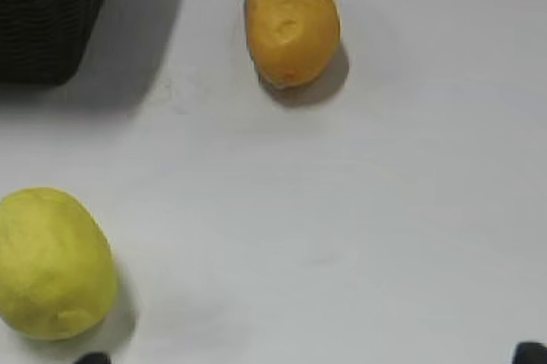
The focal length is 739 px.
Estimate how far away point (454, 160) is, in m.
0.453
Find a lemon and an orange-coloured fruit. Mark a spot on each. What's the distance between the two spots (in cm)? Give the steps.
Lemon: pixel (44, 263), depth: about 32.7 cm
Orange-coloured fruit: pixel (290, 18), depth: about 45.2 cm
Offset across the image: about 18.0 cm
Depth offset = 45.2 - 32.7 = 12.5 cm
Distance = sqrt(offset across the image^2 + depth offset^2) = sqrt(18.0^2 + 12.5^2) = 21.9 cm
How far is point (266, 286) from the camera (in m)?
0.393
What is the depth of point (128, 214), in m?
0.418
